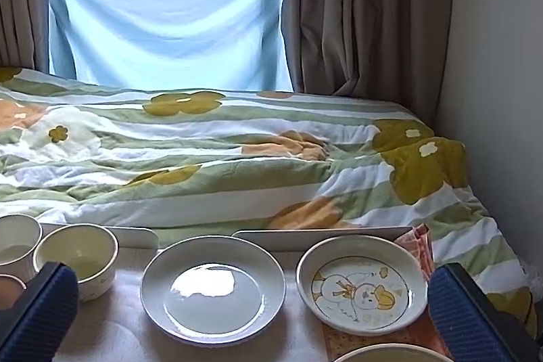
Estimate how far from the lens the plain white plate @ (206, 289) is. Use m. -> 0.503
Does the plain white plate @ (206, 289) have a width larger than 0.1 m? (Y/N) -> Y
